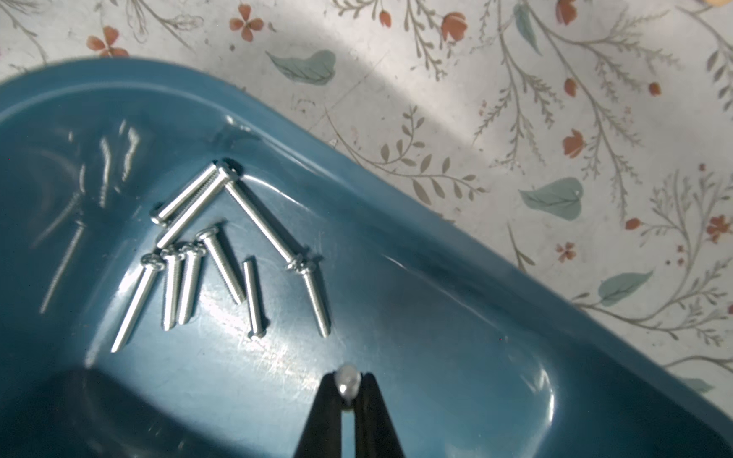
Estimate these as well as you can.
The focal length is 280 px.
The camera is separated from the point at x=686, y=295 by 6.5 inches.
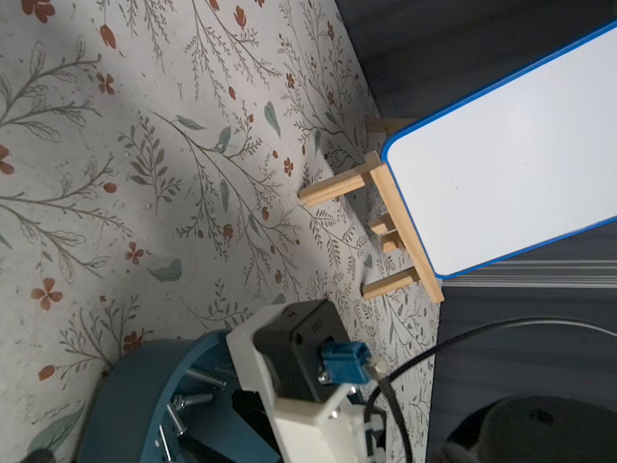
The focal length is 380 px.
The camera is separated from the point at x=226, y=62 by 11.8 inches.
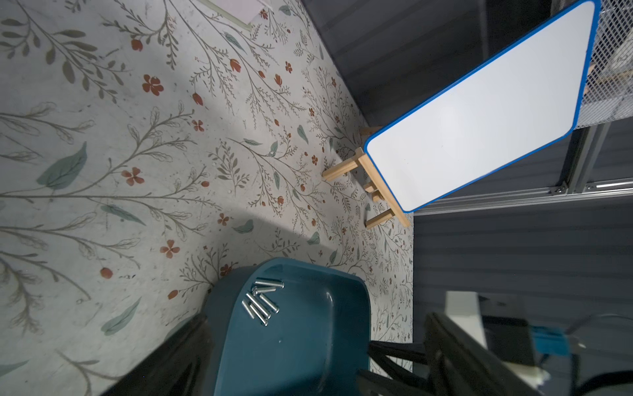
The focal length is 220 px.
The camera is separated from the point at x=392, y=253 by 24.3 inches.
